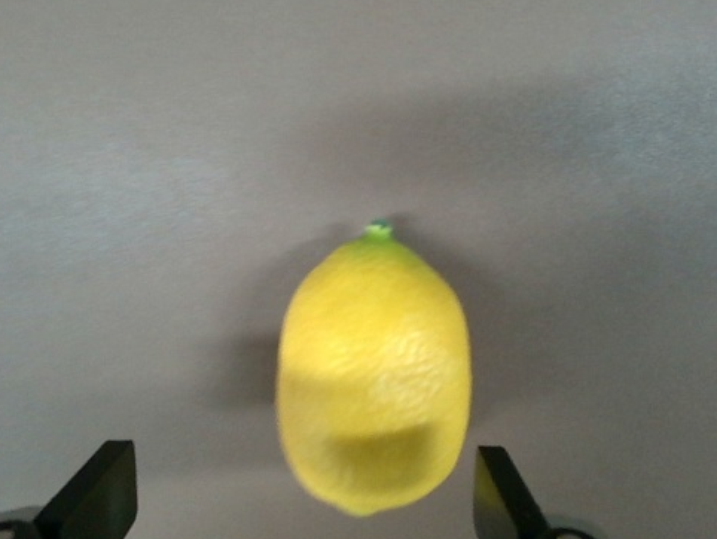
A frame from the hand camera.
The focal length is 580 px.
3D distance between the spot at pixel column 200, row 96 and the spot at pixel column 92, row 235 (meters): 0.066
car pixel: Not in frame.
